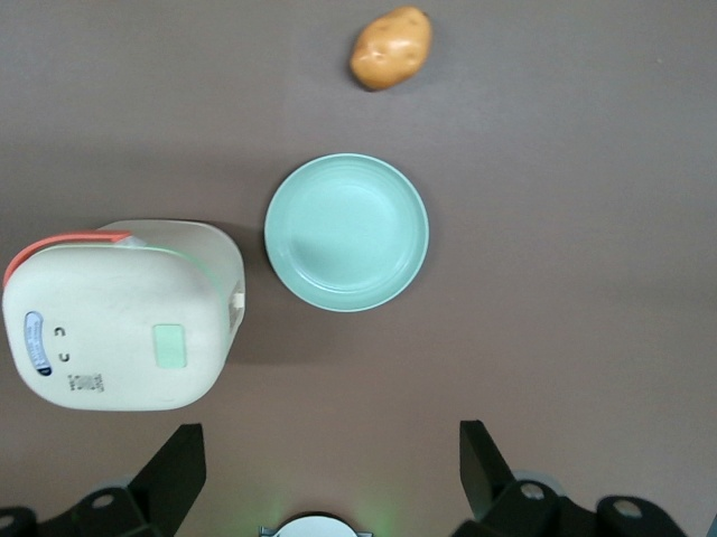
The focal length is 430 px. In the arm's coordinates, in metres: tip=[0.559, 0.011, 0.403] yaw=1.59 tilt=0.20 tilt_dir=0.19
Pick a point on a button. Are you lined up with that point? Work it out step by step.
Button: at (170, 355)
Where the gripper would land: (345, 209)
Offset right in the picture ≈ -0.160 m
Offset up in the picture ≈ -0.095 m
Picture right, in the arm's axes = (cos(yaw), sin(yaw)) = (cos(1.59), sin(1.59)) = (-0.019, 1.000)
Picture up, in the arm's axes = (-sin(yaw), cos(yaw)) = (-1.000, -0.019)
Move = offset right × picture right + offset up × picture up = -0.160 × (-0.019, 1.000) + (-0.095) × (-1.000, -0.019) = (0.098, -0.158) m
Goal = tip + move = (0.559, 0.011) + (0.098, -0.158) = (0.657, -0.147) m
Length of the move = √(0.098² + (-0.158)²) = 0.186 m
Lined up (within 0.02 m)? 0.186 ≥ 0.02, so no
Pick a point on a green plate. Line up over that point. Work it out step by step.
Green plate: at (347, 220)
Where the gripper would land: (345, 209)
Offset right in the picture ≈ 0.004 m
Offset up in the picture ≈ -0.015 m
Picture right, in the arm's axes = (cos(yaw), sin(yaw)) = (cos(1.59), sin(1.59)) = (-0.019, 1.000)
Picture up, in the arm's axes = (-sin(yaw), cos(yaw)) = (-1.000, -0.019)
Move = offset right × picture right + offset up × picture up = 0.004 × (-0.019, 1.000) + (-0.015) × (-1.000, -0.019) = (0.015, 0.004) m
Goal = tip + move = (0.559, 0.011) + (0.015, 0.004) = (0.574, 0.015) m
Length of the move = √(0.015² + 0.004²) = 0.016 m
Lined up already (within 0.02 m)? 0.016 < 0.02, so yes
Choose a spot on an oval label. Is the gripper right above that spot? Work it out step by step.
Oval label: at (34, 319)
Where the gripper would land: (345, 209)
Offset right in the picture ≈ -0.270 m
Offset up in the picture ≈ -0.054 m
Picture right, in the arm's axes = (cos(yaw), sin(yaw)) = (cos(1.59), sin(1.59)) = (-0.019, 1.000)
Picture up, in the arm's axes = (-sin(yaw), cos(yaw)) = (-1.000, -0.019)
Move = offset right × picture right + offset up × picture up = -0.270 × (-0.019, 1.000) + (-0.054) × (-1.000, -0.019) = (0.059, -0.269) m
Goal = tip + move = (0.559, 0.011) + (0.059, -0.269) = (0.618, -0.258) m
Length of the move = √(0.059² + (-0.269)²) = 0.275 m
Lined up (within 0.02 m)? 0.275 ≥ 0.02, so no
